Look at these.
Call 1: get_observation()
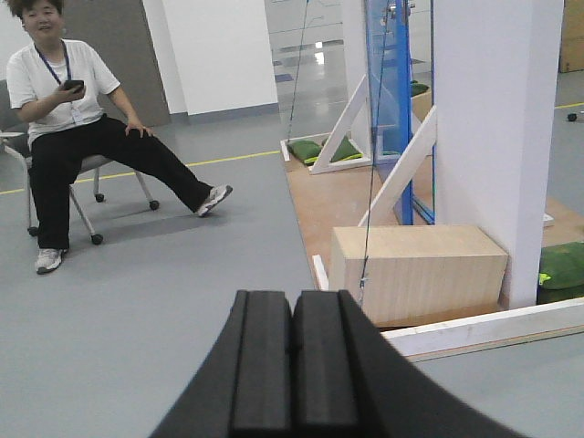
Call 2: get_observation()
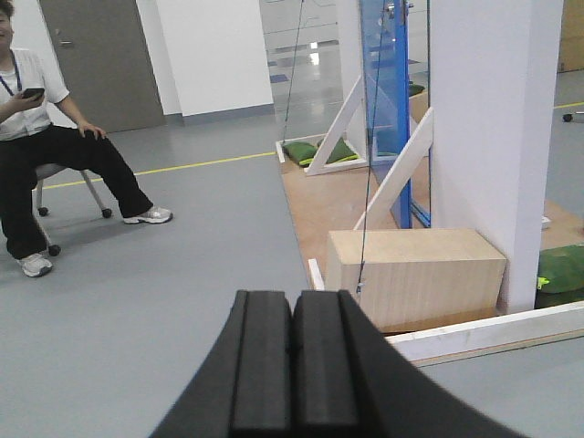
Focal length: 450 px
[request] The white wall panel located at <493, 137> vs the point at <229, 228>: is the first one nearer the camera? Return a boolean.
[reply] True
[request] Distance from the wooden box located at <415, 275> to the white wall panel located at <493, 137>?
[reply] 0.45 m.
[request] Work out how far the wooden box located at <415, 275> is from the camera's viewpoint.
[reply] 1.29 m.
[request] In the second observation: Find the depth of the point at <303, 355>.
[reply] 0.10 m.
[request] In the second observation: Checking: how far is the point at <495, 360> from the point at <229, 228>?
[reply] 1.41 m.
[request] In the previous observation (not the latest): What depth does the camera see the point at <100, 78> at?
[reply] 2.30 m.
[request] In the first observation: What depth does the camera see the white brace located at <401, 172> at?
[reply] 1.79 m.
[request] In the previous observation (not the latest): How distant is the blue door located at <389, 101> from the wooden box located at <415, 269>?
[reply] 0.98 m.
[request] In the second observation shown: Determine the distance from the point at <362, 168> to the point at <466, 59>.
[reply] 1.45 m.
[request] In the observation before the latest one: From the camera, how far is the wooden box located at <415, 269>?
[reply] 1.31 m.
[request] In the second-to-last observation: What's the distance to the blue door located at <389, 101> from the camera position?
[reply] 2.04 m.
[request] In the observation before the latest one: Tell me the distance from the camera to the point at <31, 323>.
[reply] 1.80 m.
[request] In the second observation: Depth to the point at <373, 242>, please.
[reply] 1.37 m.
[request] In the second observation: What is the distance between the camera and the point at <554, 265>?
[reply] 1.32 m.
